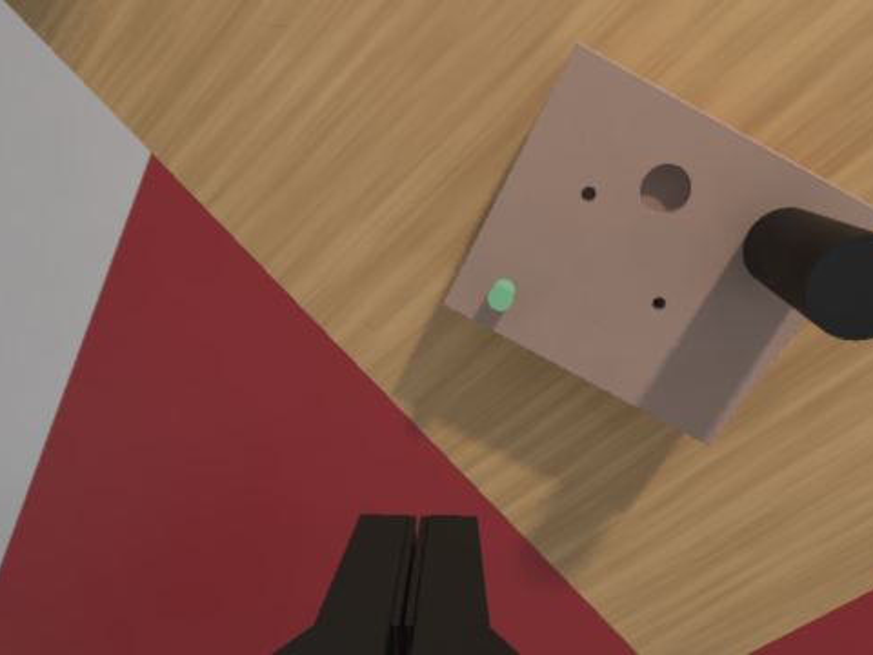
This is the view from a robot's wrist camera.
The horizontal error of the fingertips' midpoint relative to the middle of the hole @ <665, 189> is 3 in.
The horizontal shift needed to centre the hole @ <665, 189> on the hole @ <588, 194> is 1 in.
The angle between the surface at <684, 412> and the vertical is 90°.
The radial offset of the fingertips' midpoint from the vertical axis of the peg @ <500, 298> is 1 in.
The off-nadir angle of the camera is 22°.
